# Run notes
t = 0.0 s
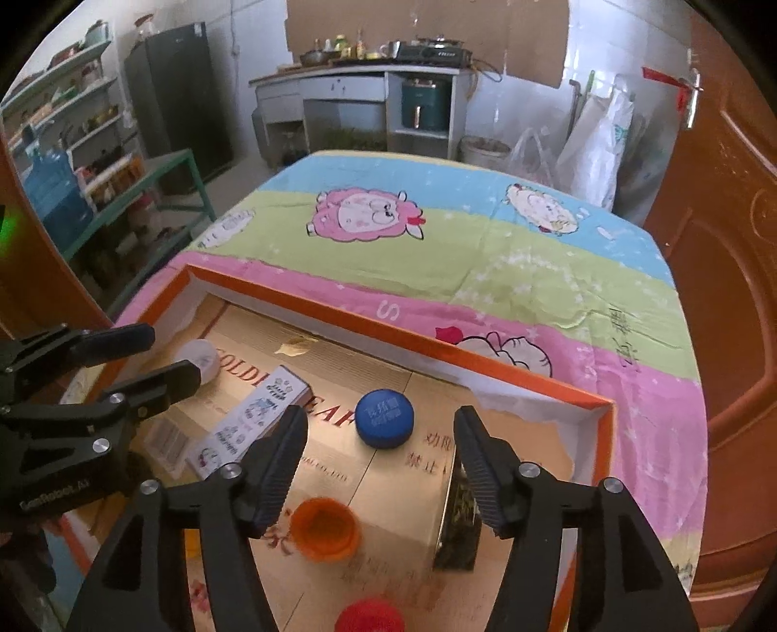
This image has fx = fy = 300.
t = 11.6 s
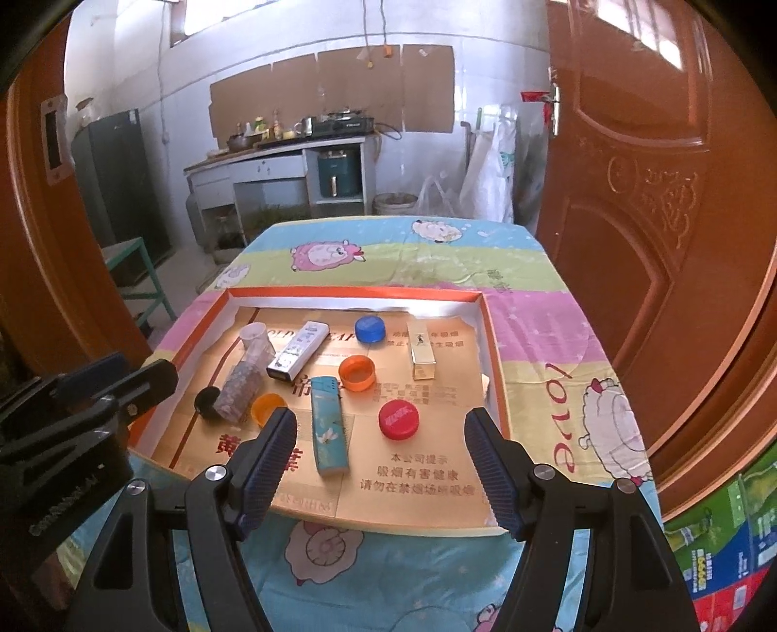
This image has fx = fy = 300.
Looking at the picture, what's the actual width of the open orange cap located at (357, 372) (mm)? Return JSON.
{"value_mm": 31}
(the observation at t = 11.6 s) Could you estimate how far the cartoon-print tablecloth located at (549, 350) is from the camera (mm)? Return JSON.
{"value_mm": 275}
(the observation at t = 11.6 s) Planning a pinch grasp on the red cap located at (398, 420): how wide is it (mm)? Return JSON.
{"value_mm": 29}
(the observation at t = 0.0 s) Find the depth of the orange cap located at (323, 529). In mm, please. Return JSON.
{"value_mm": 110}
